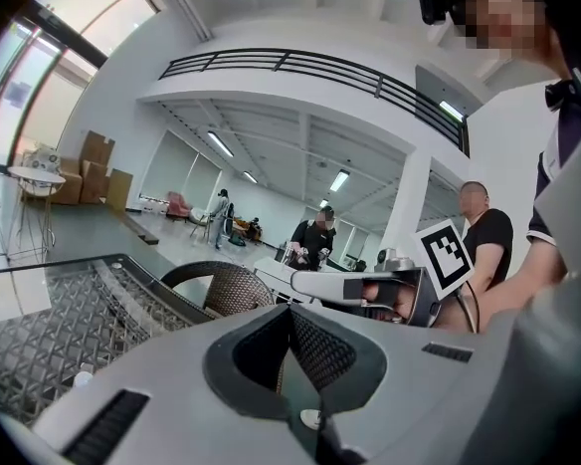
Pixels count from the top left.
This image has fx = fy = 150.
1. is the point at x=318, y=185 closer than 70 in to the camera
no
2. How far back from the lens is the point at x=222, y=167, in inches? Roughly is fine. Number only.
177
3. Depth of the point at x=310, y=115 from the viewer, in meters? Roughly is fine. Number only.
1.73
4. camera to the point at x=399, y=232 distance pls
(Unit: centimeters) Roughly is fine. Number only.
123
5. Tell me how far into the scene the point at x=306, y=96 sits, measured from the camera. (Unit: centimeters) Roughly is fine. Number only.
130
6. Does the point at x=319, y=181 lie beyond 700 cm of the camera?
no
